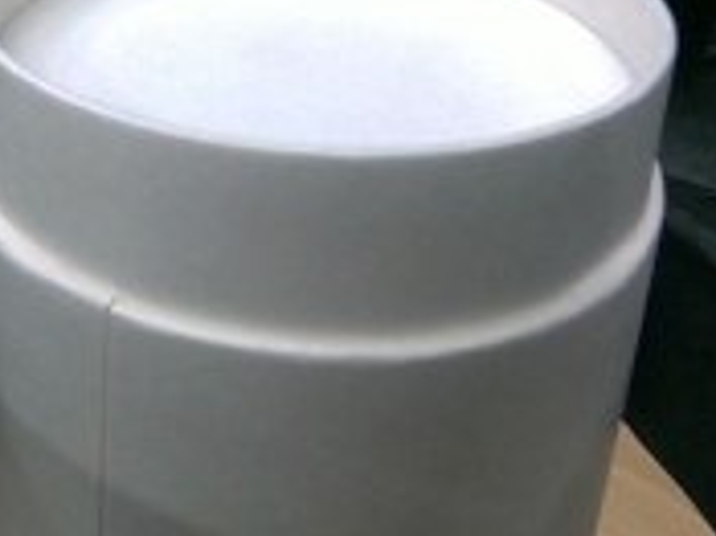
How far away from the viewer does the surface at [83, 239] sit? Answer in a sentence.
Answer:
In camera coordinates, the surface at [83, 239] has a depth of 61 millimetres.
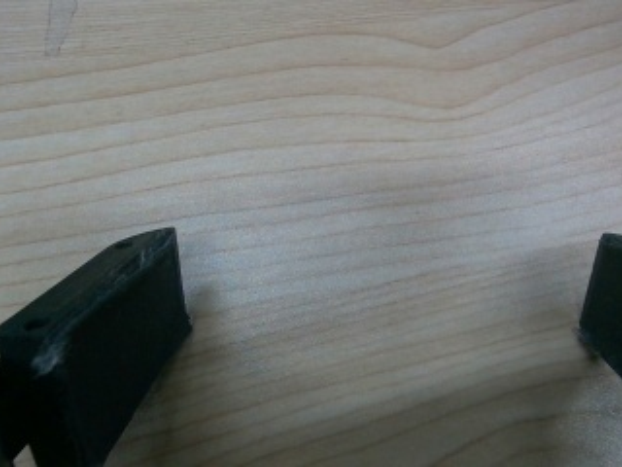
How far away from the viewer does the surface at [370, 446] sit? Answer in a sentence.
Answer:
In camera coordinates, the surface at [370, 446] has a depth of 87 millimetres.
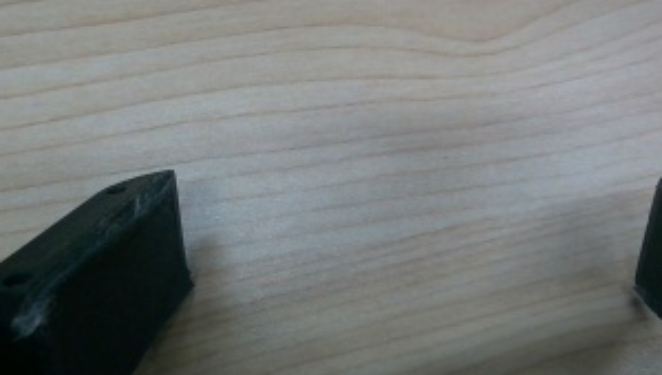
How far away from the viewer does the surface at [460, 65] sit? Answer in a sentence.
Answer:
In camera coordinates, the surface at [460, 65] has a depth of 121 millimetres.
